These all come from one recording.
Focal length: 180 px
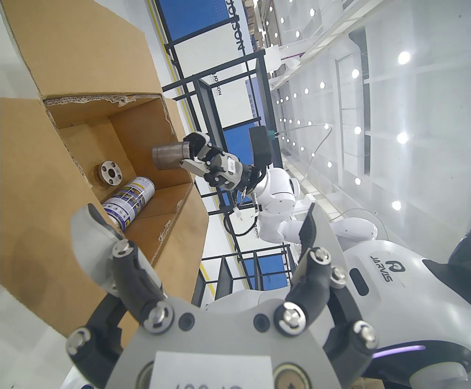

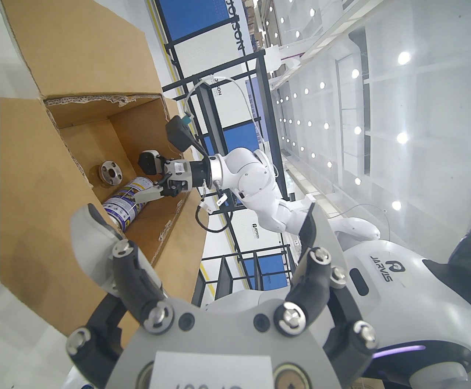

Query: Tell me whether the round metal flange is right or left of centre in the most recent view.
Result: Left.
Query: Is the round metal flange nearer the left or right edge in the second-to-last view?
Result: Left.
